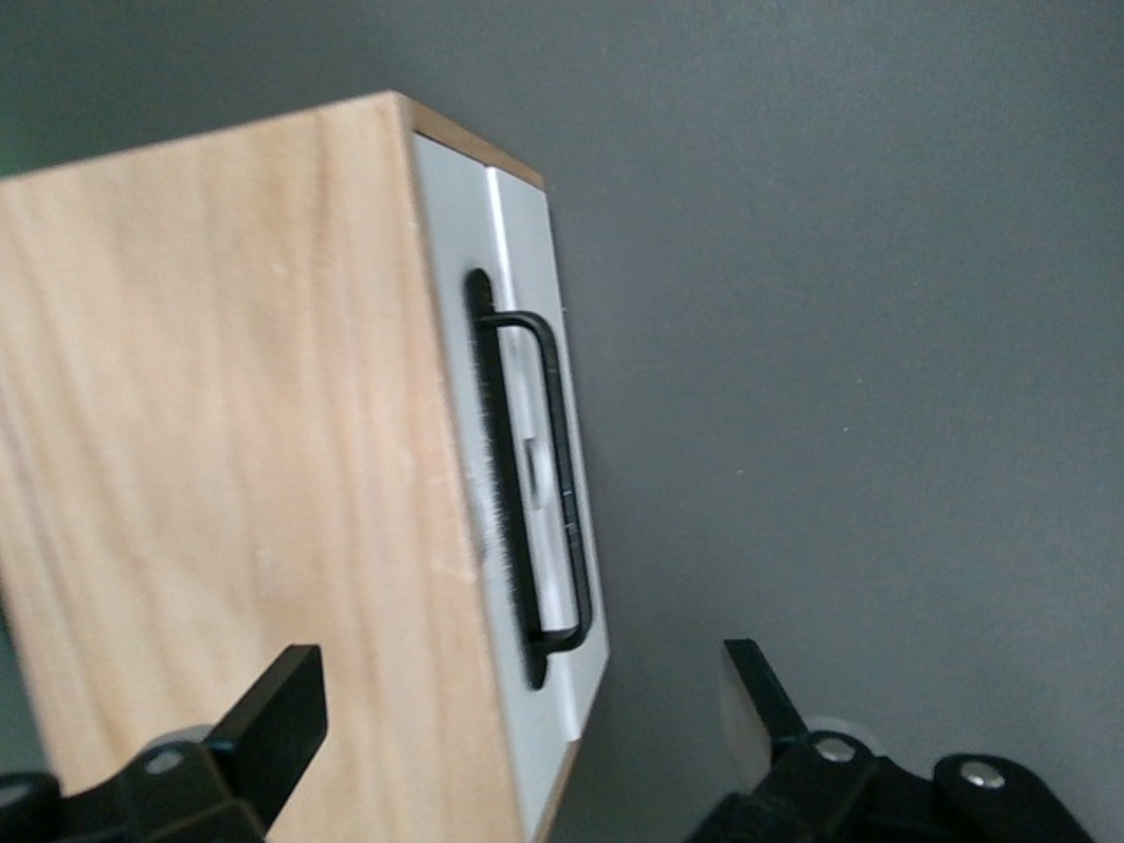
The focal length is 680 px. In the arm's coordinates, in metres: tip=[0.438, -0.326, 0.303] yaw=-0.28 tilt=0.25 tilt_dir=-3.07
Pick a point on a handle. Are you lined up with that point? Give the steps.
Handle: pixel (566, 478)
Spot straight below the gripper: (657, 441)
Gap right in the picture ≈ -0.025 m
Gap up in the picture ≈ 0.012 m, after correcting for the viewing angle (in raw pixels, the point is below the landing spot)
Picture right, in the arm's axes = (cos(yaw), sin(yaw)) = (cos(-0.28), sin(-0.28)) = (0.961, -0.276)
Picture up, in the arm's axes = (-sin(yaw), cos(yaw)) = (0.276, 0.961)
Move = gap right × picture right + gap up × picture up = -0.025 × (0.961, -0.276) + 0.012 × (0.276, 0.961) = (-0.021, 0.018) m
Target = tip + move = (0.438, -0.326) + (-0.021, 0.018) = (0.417, -0.308) m
Distance to move = √((-0.021)² + 0.018²) = 0.028 m
Lined up (within 0.02 m)? 0.028 ≥ 0.02, so no
